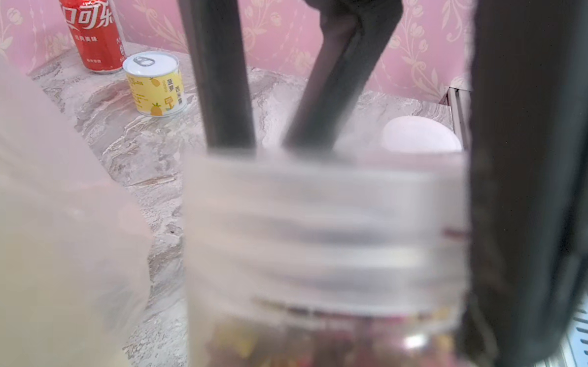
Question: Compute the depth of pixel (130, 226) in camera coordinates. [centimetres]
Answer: 12.6

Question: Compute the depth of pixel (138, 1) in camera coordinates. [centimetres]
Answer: 73.6

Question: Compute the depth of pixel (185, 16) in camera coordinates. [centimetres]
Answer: 7.3

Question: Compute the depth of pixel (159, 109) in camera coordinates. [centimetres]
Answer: 53.7

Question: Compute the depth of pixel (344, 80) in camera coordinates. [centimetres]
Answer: 9.3

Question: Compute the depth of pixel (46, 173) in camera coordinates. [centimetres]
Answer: 10.1

